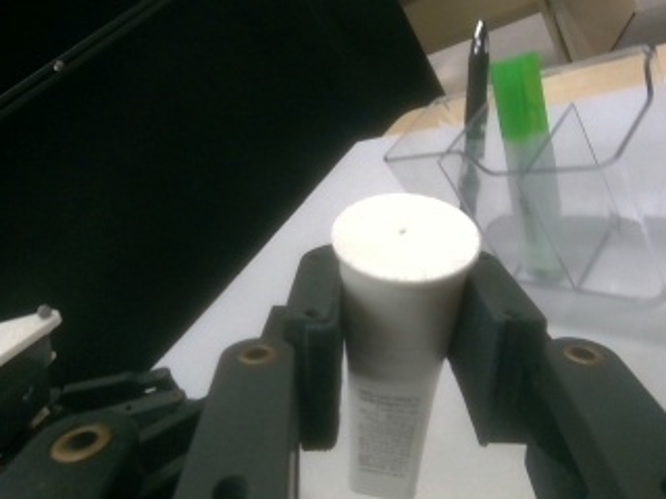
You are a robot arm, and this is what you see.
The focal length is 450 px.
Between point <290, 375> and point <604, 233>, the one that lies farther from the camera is point <604, 233>.
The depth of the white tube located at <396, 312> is 8cm.
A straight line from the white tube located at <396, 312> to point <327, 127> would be 137cm long.
